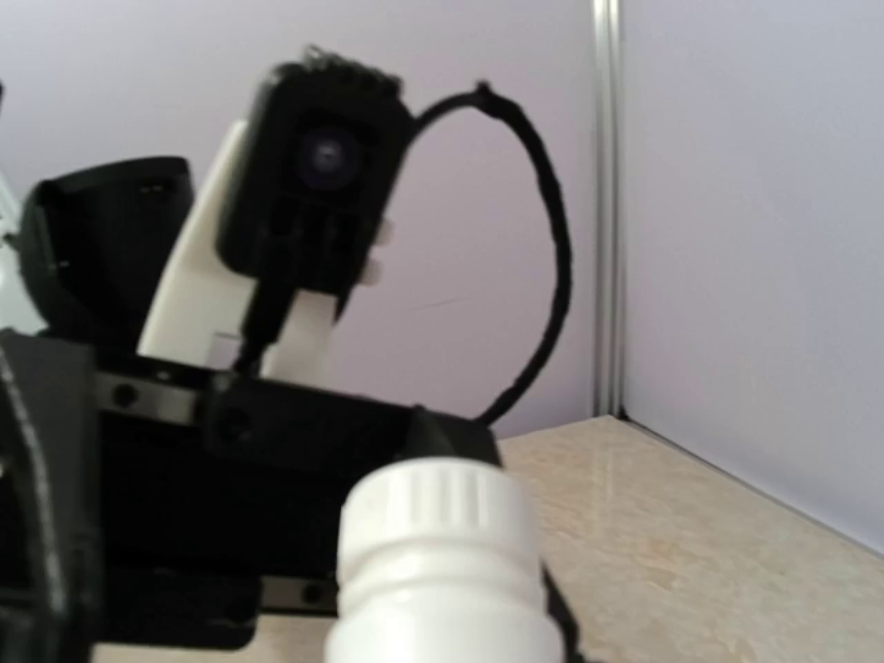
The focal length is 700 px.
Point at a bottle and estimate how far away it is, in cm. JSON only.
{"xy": [439, 580], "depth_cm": 8.3}
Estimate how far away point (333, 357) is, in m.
0.832
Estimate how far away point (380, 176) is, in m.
0.159
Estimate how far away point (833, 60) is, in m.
0.595
